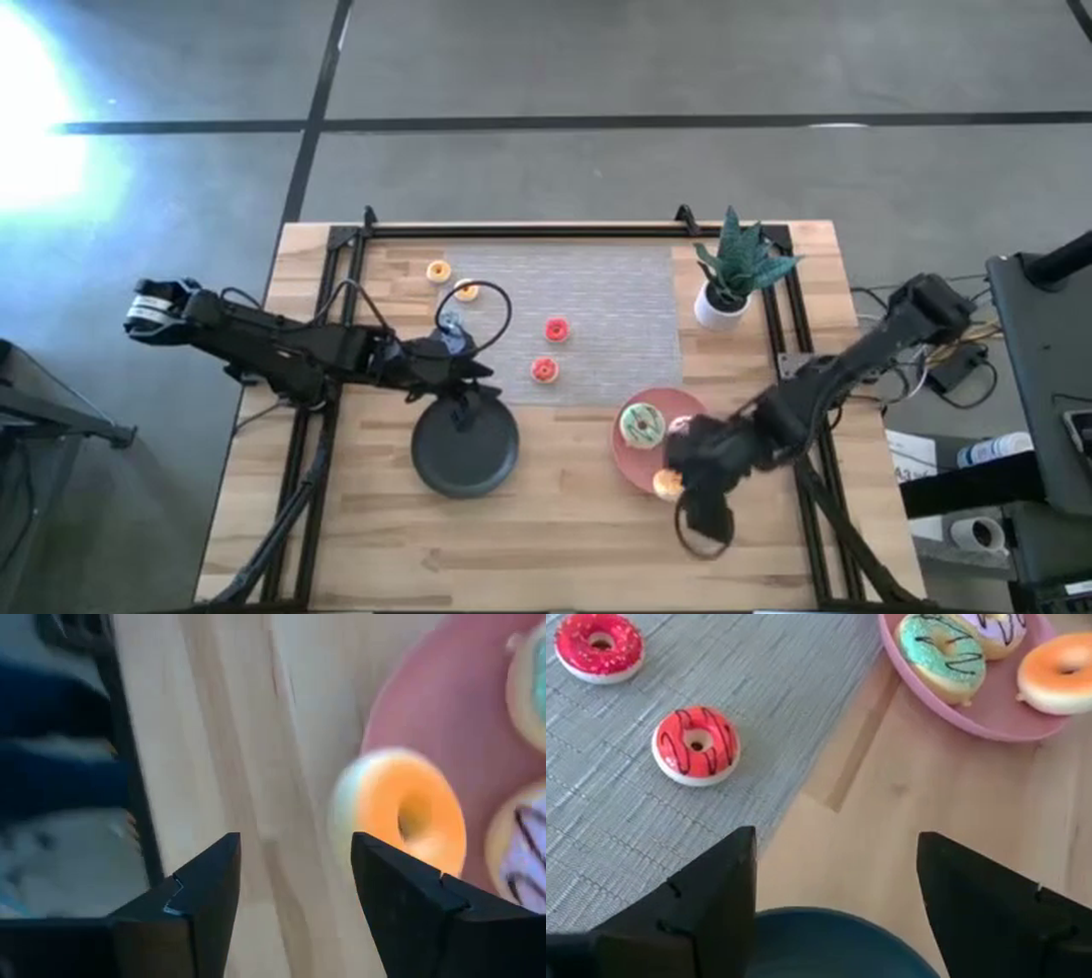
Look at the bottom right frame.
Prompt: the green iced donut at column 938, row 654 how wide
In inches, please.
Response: About 3.2 in.

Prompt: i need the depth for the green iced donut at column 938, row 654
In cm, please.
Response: About 35.1 cm.

